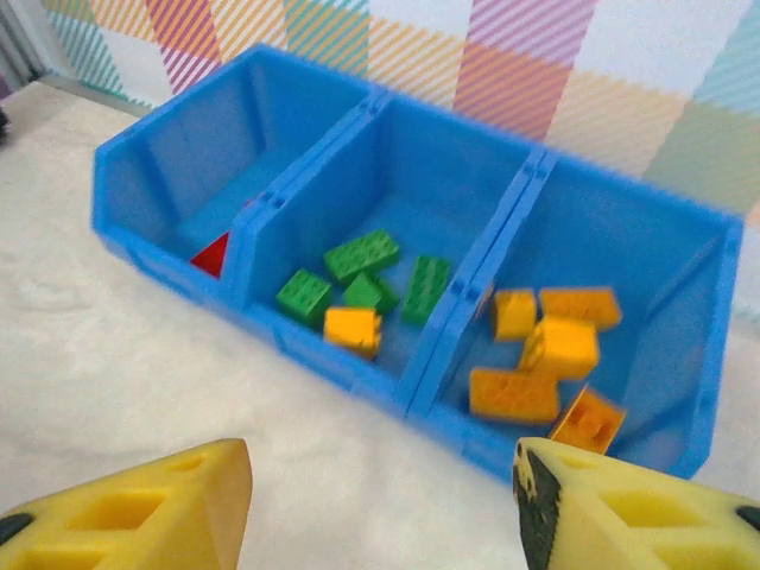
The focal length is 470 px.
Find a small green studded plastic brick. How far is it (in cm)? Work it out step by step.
Location: (304, 296)
Endpoints: (285, 285), (325, 308)
Apparent size = √((325 - 285)² + (308 - 285)²) = 46 px
True size ≈ 3.7 cm
Distance from the camera = focal length · true size / apparent size = 470 · 3.7 / 46 = 37.8 cm
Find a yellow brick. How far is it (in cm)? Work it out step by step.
Location: (513, 314)
Endpoints: (514, 290), (514, 340)
Apparent size = 340 - 290 = 50 px
True size ≈ 4.2 cm
Distance from the camera = focal length · true size / apparent size = 470 · 4.2 / 50 = 39.5 cm
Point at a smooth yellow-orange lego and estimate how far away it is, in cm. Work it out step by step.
Location: (502, 394)
Endpoints: (469, 390), (558, 402)
Apparent size = √((558 - 469)² + (402 - 390)²) = 90 px
True size ≈ 6.5 cm
Distance from the camera = focal length · true size / apparent size = 470 · 6.5 / 90 = 33.9 cm
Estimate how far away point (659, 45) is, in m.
0.326
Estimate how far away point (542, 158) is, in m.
0.374
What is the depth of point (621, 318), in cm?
41.8
